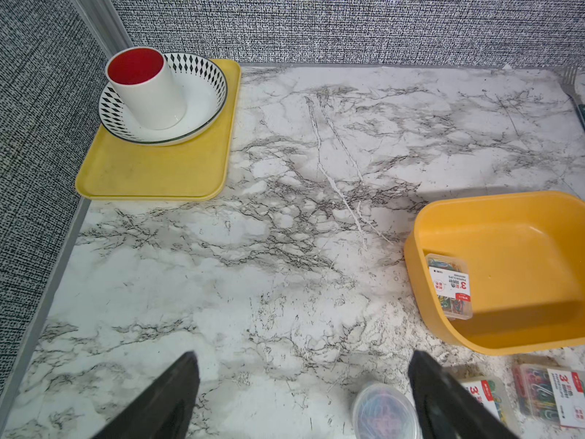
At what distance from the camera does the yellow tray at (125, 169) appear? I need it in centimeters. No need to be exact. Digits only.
38
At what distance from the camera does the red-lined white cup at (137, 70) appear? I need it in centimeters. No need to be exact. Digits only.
36
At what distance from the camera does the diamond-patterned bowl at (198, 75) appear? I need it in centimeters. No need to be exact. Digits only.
44
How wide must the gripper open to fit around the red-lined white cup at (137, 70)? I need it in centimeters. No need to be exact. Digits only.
8
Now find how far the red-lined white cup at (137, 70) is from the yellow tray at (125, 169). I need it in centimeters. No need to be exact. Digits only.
14
